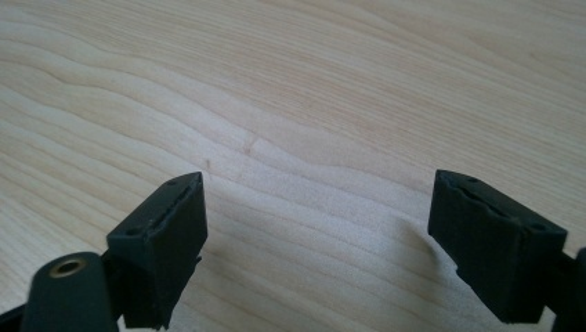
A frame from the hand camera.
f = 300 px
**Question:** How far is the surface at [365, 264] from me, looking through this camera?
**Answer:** The camera sees the surface at [365, 264] at a depth of 10.4 centimetres.

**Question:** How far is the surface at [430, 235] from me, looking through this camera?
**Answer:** The camera sees the surface at [430, 235] at a depth of 10.8 centimetres.

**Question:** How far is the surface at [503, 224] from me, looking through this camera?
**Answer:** The camera sees the surface at [503, 224] at a depth of 6.3 centimetres.

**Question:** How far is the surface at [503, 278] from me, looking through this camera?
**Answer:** The camera sees the surface at [503, 278] at a depth of 6.4 centimetres.

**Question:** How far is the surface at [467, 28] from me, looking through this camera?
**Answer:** The camera sees the surface at [467, 28] at a depth of 17.0 centimetres.

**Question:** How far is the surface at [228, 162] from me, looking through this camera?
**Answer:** The camera sees the surface at [228, 162] at a depth of 12.6 centimetres.

